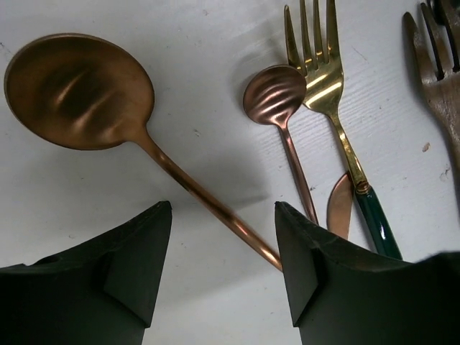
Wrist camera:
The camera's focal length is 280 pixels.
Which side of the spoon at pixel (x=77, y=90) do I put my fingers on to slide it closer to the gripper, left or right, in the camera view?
Left.
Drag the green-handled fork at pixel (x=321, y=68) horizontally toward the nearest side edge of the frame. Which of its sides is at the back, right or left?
Left.
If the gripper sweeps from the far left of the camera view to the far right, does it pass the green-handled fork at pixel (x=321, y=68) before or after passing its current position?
After.
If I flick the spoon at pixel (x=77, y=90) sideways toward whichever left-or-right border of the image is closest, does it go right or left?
Left.
